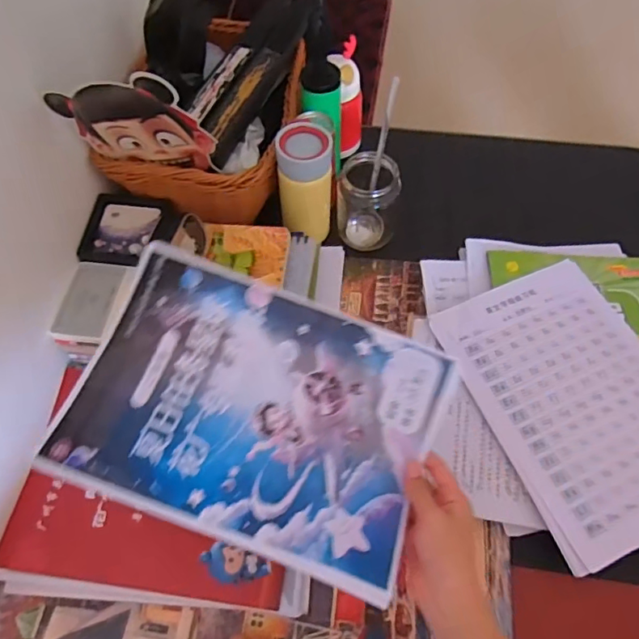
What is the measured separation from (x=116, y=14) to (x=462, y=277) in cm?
54.0

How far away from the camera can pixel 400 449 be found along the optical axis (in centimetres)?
43.5

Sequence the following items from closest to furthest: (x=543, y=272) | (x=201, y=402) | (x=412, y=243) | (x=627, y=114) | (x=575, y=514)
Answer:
(x=201, y=402) < (x=575, y=514) < (x=543, y=272) < (x=412, y=243) < (x=627, y=114)

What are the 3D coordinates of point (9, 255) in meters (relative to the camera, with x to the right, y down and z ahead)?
(-0.293, -0.061, 0.488)

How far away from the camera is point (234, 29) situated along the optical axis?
2.235 ft

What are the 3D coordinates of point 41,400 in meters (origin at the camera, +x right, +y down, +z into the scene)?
(-0.287, 0.084, 0.533)

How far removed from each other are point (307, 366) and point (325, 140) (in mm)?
267

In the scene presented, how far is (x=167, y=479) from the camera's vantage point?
0.405 meters

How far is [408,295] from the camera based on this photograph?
646 millimetres

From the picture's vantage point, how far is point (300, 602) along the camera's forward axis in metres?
0.481

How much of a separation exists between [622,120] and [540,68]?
0.286 metres

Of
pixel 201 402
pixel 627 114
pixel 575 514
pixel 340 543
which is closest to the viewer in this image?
pixel 340 543

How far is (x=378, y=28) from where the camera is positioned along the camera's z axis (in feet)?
4.526

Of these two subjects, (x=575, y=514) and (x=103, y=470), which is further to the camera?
(x=575, y=514)

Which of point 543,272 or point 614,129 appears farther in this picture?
point 614,129

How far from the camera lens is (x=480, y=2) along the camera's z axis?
1.649 m

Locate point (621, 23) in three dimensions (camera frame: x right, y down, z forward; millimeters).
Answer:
(762, -746, 1303)

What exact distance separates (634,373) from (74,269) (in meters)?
0.623

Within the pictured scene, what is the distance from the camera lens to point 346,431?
441mm

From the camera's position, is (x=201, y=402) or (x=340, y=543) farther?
(x=201, y=402)

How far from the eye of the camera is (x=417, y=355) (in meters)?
0.426

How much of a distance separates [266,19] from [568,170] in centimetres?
46.6

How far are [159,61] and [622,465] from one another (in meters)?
0.699
